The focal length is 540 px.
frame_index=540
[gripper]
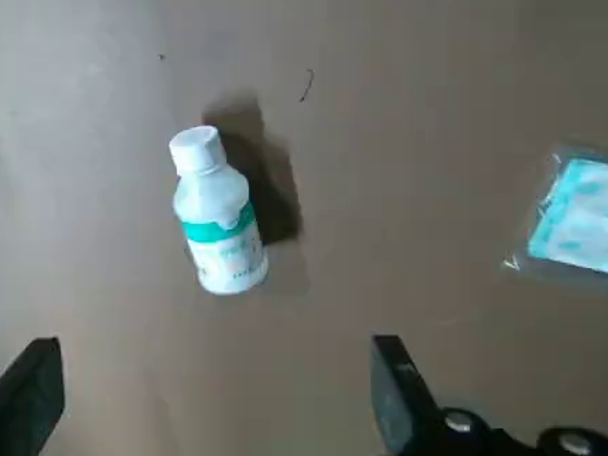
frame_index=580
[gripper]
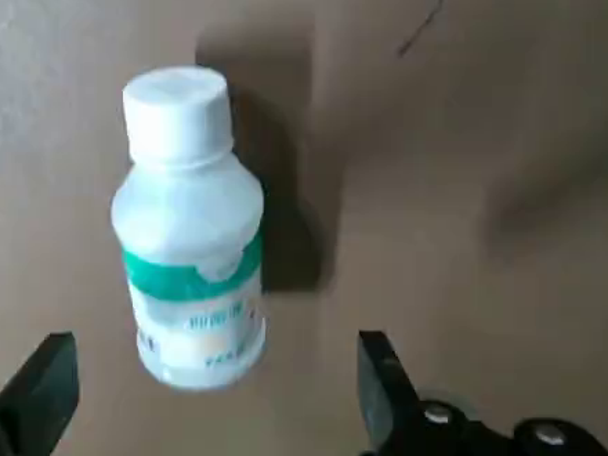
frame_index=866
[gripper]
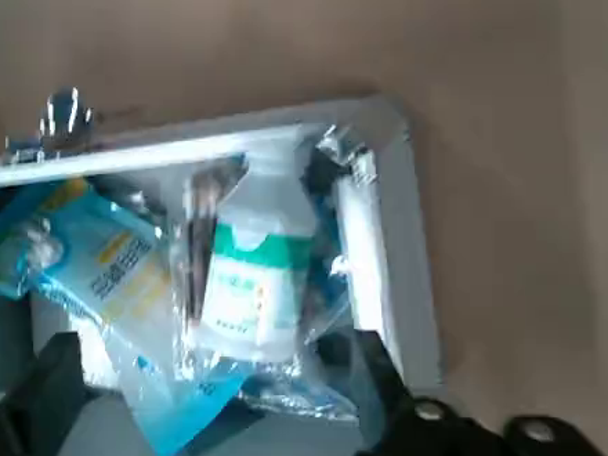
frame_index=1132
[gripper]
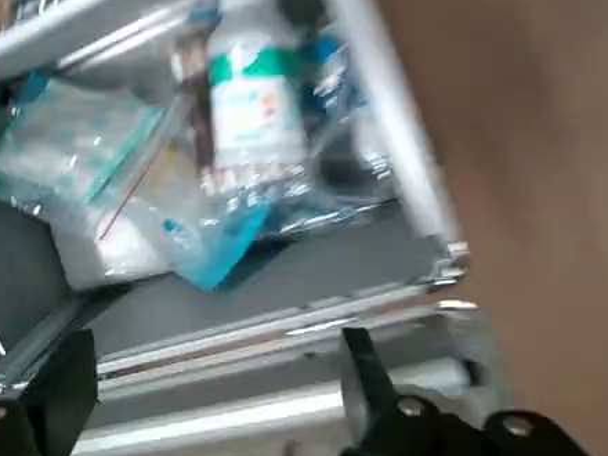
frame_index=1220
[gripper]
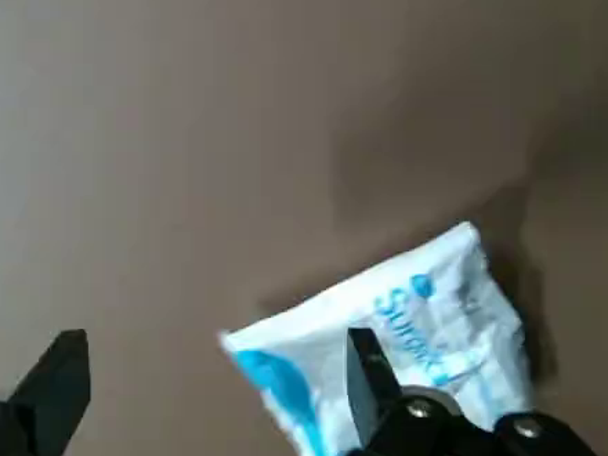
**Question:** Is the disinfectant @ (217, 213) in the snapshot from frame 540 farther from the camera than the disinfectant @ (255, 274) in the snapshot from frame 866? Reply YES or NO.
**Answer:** YES

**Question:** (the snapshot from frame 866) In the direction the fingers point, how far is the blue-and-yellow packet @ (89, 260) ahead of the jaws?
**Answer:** about 0.133 m

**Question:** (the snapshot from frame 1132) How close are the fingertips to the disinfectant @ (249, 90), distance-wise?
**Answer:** about 0.124 m

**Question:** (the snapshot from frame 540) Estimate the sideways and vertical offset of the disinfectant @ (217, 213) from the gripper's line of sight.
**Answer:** left by 0.011 m and up by 0.003 m

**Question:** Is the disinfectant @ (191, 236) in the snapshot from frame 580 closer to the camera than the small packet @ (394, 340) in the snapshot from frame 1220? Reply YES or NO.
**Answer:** YES

